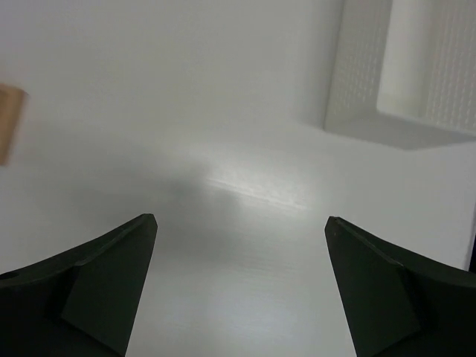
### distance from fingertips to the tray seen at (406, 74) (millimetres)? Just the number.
318

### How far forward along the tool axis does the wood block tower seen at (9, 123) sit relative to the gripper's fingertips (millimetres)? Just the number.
142

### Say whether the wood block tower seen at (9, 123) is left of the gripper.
yes

